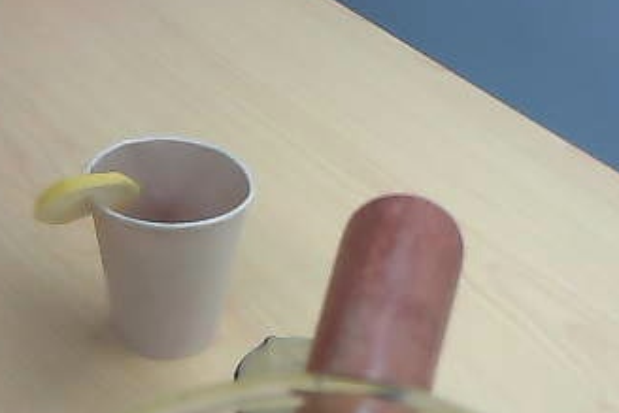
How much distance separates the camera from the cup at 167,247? 0.385 meters, roughly.
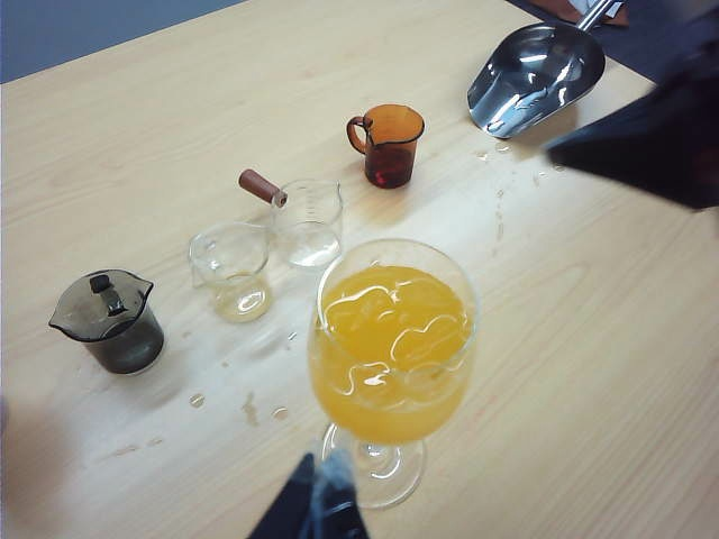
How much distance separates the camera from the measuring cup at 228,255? 0.461 meters, roughly.
